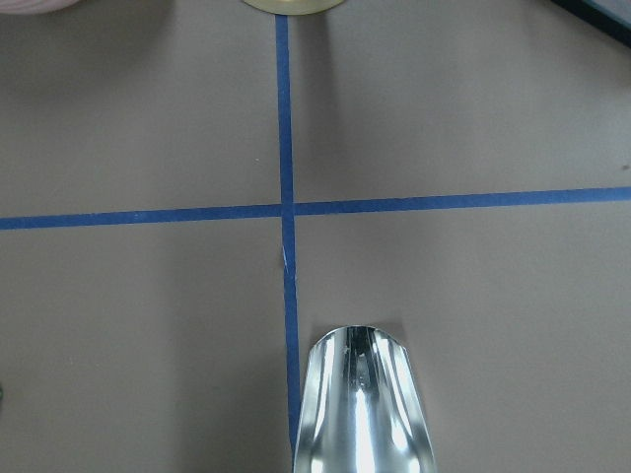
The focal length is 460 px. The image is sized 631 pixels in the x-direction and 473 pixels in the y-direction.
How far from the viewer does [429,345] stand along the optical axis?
0.35m

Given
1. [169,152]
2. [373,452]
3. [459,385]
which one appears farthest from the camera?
[169,152]

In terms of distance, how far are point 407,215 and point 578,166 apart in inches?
5.29

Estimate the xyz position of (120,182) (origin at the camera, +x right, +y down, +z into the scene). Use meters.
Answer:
(-0.160, -0.043, 0.372)

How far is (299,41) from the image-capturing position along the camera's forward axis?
14.46 inches

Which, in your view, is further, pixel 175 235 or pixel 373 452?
pixel 175 235

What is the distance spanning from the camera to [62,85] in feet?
1.24

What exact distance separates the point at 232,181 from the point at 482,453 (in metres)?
0.28

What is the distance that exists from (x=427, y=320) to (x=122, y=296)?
24.3 cm

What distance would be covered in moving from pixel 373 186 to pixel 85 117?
0.799 ft

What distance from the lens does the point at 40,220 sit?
37.5 centimetres

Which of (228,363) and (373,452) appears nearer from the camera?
(373,452)

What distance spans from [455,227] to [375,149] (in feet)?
0.28

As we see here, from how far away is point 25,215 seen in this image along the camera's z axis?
0.38 meters

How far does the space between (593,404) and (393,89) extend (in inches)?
11.14

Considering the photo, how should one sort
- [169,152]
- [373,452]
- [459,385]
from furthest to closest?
[169,152] → [459,385] → [373,452]

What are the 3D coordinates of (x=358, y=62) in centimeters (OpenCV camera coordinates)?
(3.3, -13.8, 36.3)

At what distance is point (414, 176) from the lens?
35.6cm

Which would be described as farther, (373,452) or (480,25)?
(480,25)

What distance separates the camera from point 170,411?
361 millimetres

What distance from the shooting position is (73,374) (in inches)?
14.47

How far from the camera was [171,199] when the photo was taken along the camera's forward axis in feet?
1.21

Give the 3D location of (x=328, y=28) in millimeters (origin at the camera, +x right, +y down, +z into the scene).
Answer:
(10, -166, 366)
